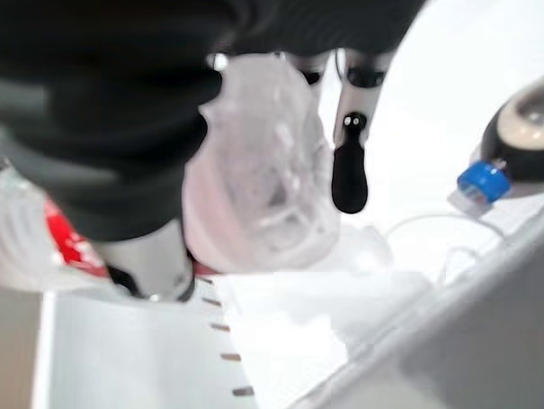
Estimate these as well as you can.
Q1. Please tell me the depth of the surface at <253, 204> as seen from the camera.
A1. 93mm.

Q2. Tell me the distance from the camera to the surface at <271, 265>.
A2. 105mm.

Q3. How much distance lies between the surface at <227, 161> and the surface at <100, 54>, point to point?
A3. 49mm.

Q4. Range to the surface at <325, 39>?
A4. 73mm.

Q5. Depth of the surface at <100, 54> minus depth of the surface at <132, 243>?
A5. -28mm.

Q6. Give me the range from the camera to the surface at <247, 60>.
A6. 92mm.

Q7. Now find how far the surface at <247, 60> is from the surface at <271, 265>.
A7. 70mm.

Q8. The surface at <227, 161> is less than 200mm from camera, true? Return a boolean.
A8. True

